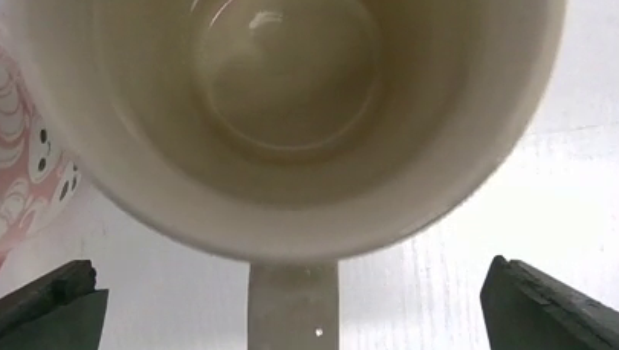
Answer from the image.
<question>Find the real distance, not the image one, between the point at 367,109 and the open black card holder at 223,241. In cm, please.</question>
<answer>Not in frame.</answer>
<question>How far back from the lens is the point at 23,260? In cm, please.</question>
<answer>25.2 centimeters.</answer>
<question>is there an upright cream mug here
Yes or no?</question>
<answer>Yes.</answer>
